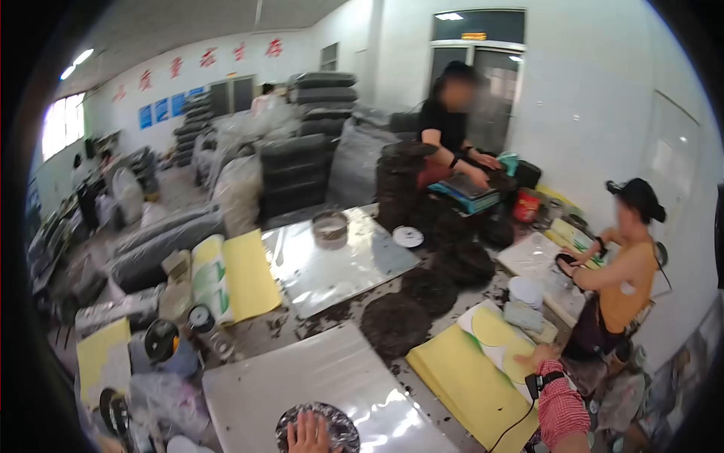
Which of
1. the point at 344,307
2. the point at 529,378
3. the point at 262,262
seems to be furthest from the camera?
the point at 262,262

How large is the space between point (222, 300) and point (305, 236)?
467 millimetres

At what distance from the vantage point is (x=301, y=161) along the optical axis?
7.731ft

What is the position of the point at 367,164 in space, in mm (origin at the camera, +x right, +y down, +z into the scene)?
(-104, -650, 2061)

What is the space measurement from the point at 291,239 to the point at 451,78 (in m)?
1.354

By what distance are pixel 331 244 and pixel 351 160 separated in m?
1.459

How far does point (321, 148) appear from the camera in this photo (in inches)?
92.55

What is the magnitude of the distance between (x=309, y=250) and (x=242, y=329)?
43.1 cm

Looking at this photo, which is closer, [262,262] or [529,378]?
[529,378]

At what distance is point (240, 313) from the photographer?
2.039 ft

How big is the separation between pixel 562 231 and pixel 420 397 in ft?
4.365

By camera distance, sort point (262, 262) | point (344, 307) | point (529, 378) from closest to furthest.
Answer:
point (529, 378)
point (344, 307)
point (262, 262)

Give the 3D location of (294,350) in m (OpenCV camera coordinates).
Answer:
(-0.235, 0.315, 0.557)

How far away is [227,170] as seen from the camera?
1.752m

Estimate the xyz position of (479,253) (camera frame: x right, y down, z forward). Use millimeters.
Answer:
(414, 69, 895)

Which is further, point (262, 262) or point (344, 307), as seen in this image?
point (262, 262)

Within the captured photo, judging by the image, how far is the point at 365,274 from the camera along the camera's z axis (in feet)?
2.768

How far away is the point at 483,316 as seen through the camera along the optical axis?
652mm

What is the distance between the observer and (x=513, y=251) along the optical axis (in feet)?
3.294

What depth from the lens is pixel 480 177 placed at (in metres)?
1.077

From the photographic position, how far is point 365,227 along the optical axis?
3.544 feet

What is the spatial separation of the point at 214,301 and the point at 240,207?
1.321m
